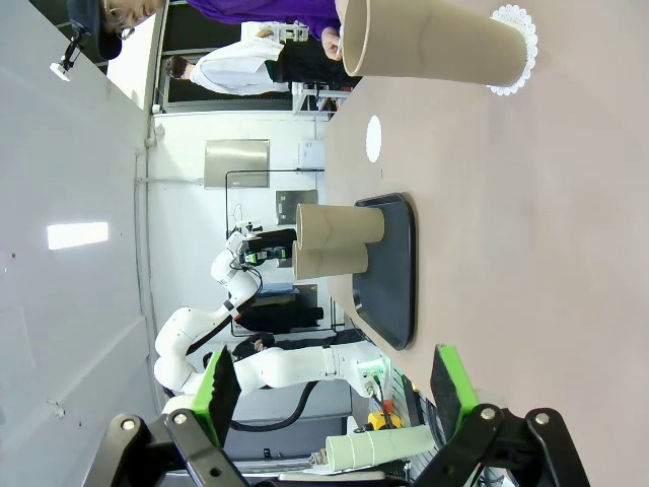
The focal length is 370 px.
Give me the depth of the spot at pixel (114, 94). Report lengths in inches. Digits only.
120.4
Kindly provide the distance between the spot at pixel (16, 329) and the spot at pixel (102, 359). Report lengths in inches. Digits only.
48.5
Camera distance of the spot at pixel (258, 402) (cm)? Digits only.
435.6
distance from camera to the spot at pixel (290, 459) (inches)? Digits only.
190.5
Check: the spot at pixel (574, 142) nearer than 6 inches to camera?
nope
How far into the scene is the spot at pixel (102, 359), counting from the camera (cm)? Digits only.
275.0
